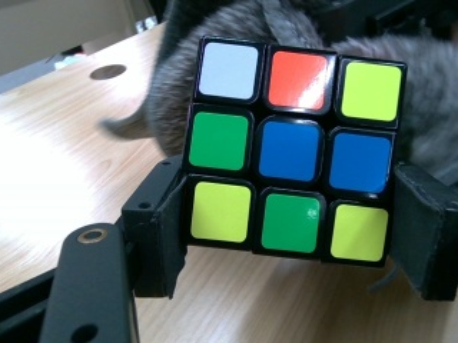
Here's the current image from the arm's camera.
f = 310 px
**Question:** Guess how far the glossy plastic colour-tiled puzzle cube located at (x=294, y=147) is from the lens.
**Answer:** 8.6 cm

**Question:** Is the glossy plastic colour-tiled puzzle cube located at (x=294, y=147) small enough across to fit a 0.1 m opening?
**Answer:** Yes

